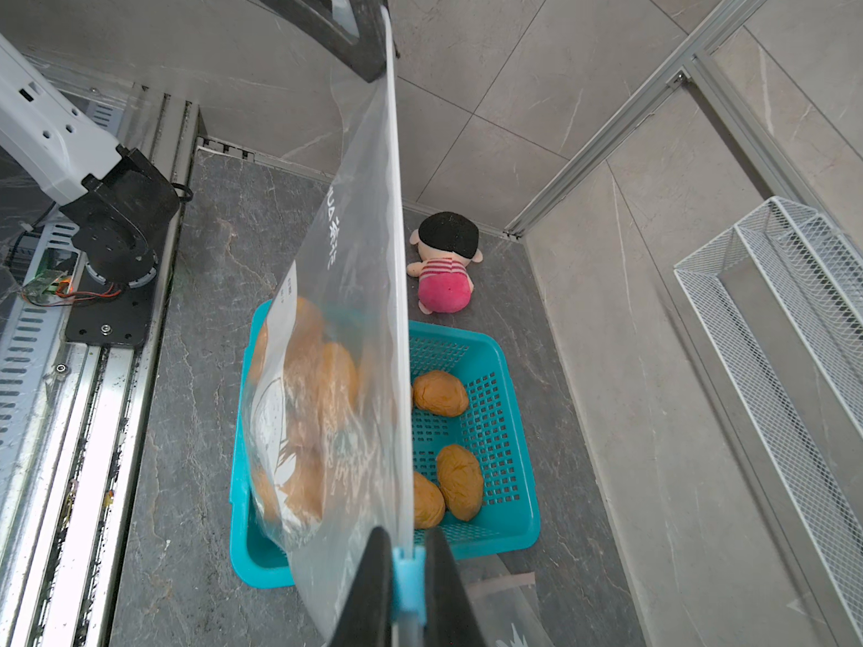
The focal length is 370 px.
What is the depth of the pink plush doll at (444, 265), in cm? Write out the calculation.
True span ≈ 17.4 cm
Endpoints: (442, 212), (447, 312)
Span in pixels = √((447 - 442)² + (312 - 212)²) = 100 px
Distance = focal length · true span / span in pixels = 370 · 17.4 / 100 = 64.4 cm
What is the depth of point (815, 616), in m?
0.45
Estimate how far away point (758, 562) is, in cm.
50.3
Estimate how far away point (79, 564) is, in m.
0.34
